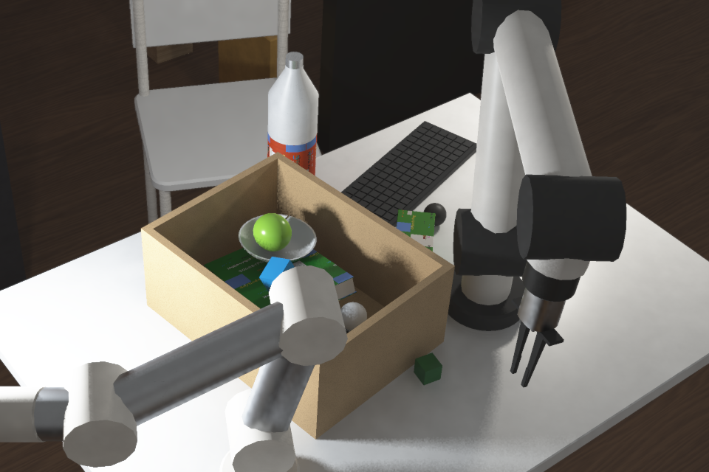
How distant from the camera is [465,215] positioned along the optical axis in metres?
1.969

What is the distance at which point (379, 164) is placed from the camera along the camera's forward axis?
92.31 inches

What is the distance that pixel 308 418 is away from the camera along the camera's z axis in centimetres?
183.3

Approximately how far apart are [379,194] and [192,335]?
1.622ft

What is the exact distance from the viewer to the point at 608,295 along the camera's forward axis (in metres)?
2.126

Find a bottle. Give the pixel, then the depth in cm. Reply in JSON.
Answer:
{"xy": [293, 115], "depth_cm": 210.4}

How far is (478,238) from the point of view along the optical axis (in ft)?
6.393

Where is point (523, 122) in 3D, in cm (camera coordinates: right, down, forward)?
(23.2, -15.6, 166.5)

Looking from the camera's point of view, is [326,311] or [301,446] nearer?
[326,311]

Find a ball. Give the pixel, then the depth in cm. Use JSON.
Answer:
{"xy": [353, 315], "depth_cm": 188.9}

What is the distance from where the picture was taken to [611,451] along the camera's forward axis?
3.036 m

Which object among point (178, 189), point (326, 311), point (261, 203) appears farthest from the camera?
point (178, 189)

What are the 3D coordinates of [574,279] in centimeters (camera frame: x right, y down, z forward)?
(28.9, 5.8, 160.1)

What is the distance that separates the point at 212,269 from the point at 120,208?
1.690 meters

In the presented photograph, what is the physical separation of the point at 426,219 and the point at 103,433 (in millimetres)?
855

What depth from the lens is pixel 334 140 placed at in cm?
385.5

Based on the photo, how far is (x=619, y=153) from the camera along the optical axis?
3.991 meters

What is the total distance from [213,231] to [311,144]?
249 millimetres

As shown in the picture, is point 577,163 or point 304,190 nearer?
point 577,163
